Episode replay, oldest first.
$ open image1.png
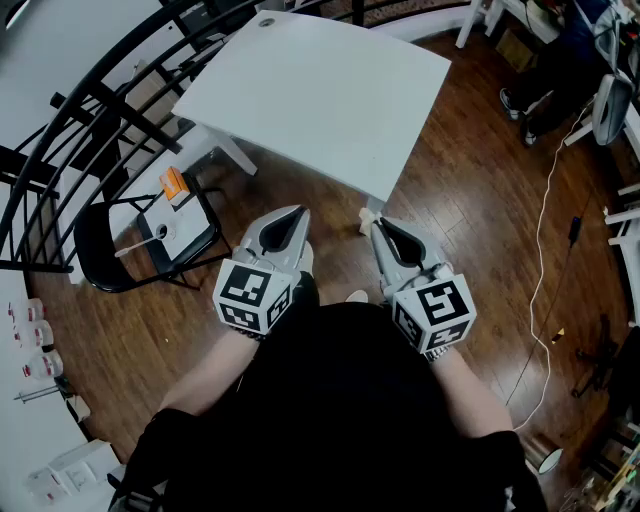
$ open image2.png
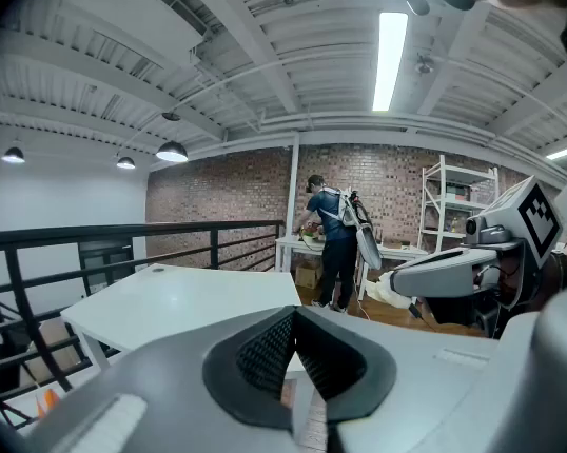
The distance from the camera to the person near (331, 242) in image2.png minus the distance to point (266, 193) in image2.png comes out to -4.9ft.
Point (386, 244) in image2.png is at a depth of 6.1ft.
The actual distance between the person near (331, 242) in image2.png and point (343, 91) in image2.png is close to 7.8ft.
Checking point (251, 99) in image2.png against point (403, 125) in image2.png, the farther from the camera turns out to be point (251, 99) in image2.png.
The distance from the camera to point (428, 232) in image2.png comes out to 5.9ft.
